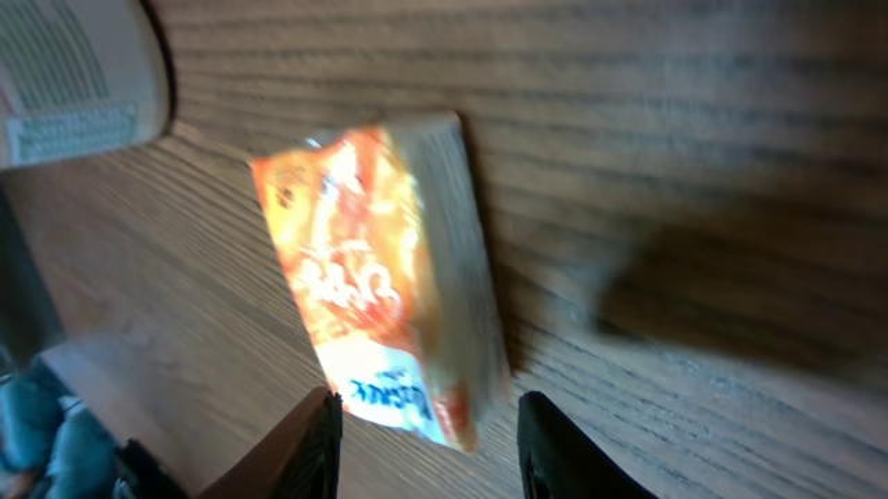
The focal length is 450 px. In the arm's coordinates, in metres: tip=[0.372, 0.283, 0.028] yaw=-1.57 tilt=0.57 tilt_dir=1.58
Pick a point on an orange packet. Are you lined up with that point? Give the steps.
Orange packet: pixel (368, 200)
Where the gripper would land: (454, 395)
Offset right in the image ≈ -0.021 m
Offset up in the image ≈ 0.042 m
Image right, in the arm's axes = (cos(yaw), sin(yaw)) = (cos(-1.57), sin(-1.57)) = (0.001, -1.000)
Image up, in the arm's axes = (-sin(yaw), cos(yaw)) = (1.000, 0.001)
Move = offset right · image right + offset up · image up = -0.021 · (0.001, -1.000) + 0.042 · (1.000, 0.001) = (0.042, 0.021) m
New position = tip + move = (0.372, 0.283) + (0.042, 0.021) = (0.414, 0.304) m
Distance to move = √(0.042² + 0.021²) = 0.047 m
Lined up (within 0.02 m)? 0.047 ≥ 0.02, so no
